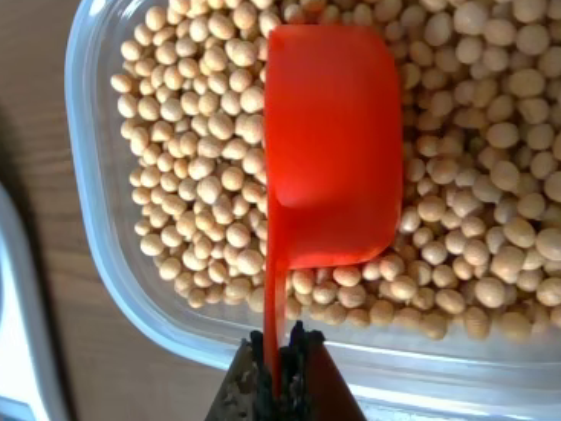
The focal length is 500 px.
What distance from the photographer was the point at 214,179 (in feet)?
0.491

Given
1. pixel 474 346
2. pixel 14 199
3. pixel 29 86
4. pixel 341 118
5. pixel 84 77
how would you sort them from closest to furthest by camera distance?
pixel 341 118 → pixel 474 346 → pixel 84 77 → pixel 29 86 → pixel 14 199

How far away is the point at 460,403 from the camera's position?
0.115m

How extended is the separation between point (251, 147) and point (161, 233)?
40 mm

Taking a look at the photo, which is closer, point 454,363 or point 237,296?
point 454,363

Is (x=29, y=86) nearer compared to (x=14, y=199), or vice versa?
(x=29, y=86)

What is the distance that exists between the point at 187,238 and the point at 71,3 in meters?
0.154

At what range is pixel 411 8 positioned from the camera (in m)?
0.122

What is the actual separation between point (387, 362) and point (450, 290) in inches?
0.94

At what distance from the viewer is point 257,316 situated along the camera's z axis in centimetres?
14.6

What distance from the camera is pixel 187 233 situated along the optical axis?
153 millimetres

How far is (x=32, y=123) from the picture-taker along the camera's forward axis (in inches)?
10.49

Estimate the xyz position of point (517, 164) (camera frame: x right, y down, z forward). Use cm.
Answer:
(5.6, -1.1, 11.8)

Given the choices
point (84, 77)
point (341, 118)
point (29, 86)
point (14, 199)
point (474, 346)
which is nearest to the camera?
point (341, 118)

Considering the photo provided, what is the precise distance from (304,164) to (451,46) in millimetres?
54

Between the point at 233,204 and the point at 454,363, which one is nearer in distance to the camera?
the point at 454,363

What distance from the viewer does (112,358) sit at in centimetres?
27.5

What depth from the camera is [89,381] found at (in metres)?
0.289

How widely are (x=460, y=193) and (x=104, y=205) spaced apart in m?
0.104

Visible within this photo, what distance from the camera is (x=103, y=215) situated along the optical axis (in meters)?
0.153

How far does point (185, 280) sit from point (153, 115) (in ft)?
0.169

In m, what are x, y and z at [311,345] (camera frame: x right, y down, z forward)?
(0.005, 0.022, 0.082)

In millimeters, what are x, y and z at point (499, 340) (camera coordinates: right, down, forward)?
(51, 30, 118)
